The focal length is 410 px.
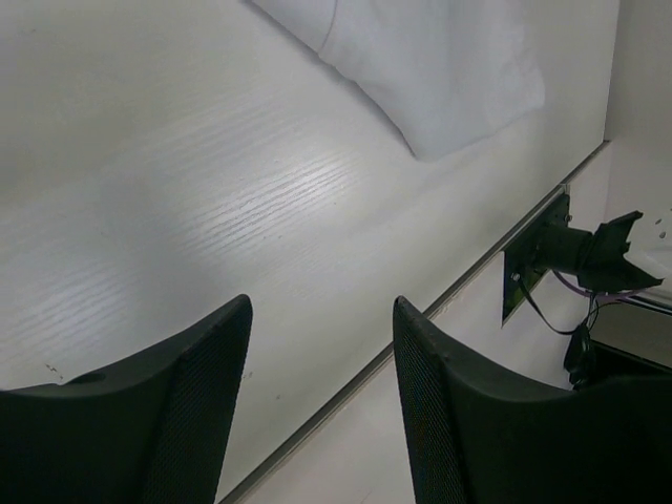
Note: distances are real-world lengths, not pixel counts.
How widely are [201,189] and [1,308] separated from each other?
107 millimetres

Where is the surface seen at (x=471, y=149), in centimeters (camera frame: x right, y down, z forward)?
(13.7, -10.7, 41.6)

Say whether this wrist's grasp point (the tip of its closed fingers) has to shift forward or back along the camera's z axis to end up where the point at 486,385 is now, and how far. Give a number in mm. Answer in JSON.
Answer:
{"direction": "back", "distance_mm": 77}

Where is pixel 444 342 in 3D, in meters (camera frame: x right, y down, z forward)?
(0.027, 0.021, 0.101)

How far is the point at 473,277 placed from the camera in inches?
18.68

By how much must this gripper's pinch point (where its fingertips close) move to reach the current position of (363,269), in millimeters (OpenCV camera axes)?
(29, -5, 196)

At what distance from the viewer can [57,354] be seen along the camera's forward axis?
0.659 feet

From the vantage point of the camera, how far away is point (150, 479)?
7.2 centimetres

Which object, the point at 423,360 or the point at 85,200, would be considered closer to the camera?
the point at 423,360

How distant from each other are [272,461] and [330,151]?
0.804 ft

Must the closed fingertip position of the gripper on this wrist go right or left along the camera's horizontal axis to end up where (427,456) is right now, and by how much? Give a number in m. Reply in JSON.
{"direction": "right", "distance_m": 0.026}

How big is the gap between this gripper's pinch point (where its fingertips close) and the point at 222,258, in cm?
12.1

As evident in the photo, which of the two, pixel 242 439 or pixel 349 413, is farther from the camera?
pixel 349 413

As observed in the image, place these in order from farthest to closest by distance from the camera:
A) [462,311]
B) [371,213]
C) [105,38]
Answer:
[462,311] > [371,213] > [105,38]

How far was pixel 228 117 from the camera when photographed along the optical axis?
23.1 centimetres

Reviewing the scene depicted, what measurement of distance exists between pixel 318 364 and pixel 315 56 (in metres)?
0.229

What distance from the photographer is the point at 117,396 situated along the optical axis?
0.200 ft

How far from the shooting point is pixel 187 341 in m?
0.098

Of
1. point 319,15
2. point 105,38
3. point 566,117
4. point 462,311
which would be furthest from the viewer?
point 566,117

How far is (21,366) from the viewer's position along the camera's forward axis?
192 millimetres

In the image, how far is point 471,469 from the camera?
0.063 m

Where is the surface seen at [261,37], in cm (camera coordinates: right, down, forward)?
(-4.2, -12.5, 23.3)

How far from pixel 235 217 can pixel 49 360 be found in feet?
0.394

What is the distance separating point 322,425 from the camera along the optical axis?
350mm

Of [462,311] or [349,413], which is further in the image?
[462,311]

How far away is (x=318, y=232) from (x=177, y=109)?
0.127m

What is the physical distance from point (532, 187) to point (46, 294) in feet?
1.776
